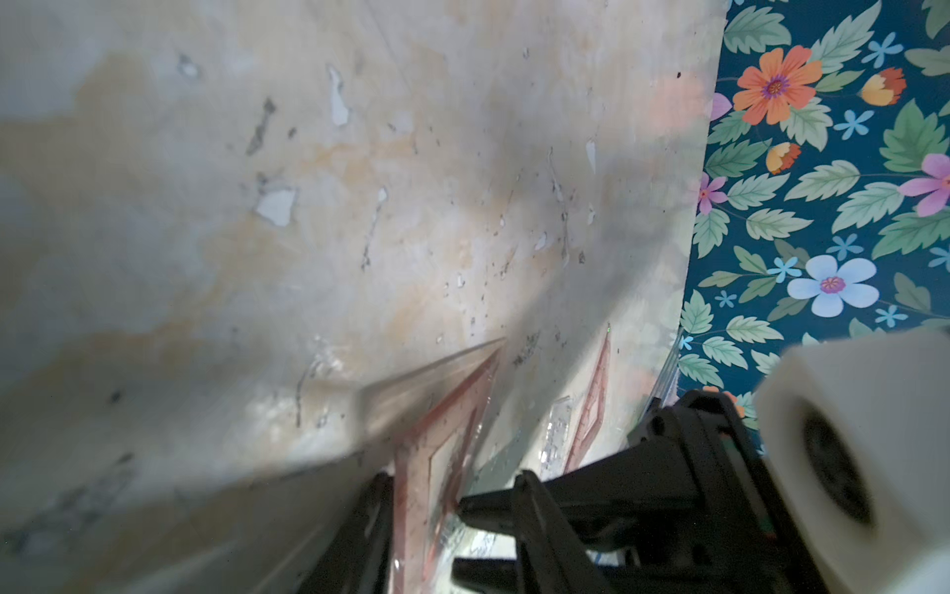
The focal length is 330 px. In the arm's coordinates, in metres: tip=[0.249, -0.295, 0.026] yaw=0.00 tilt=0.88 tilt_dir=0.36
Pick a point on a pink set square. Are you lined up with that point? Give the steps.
Pink set square: at (436, 436)
Spot straight below the gripper: (458, 486)
Gap right in the image ≈ 0.008 m (measured parallel to the ground, though from here the point appears left of the landing spot)
Gap up in the image ≈ 0.004 m
Image right, in the arm's axes = (cos(yaw), sin(yaw)) = (cos(0.00), sin(0.00)) = (1.000, 0.000)
Image up, in the arm's axes = (-sin(yaw), cos(yaw)) = (0.000, 1.000)
Move = gap right * image right + gap up * image up = 0.008 * (1.000, 0.000) + 0.004 * (0.000, 1.000) = (0.008, 0.004) m
New position = tip + move = (0.249, -0.295) + (0.008, 0.004) = (0.257, -0.291) m
Length of the move = sqrt(0.008^2 + 0.004^2) = 0.009 m
Lined up (within 0.02 m)? 0.009 < 0.02, so yes
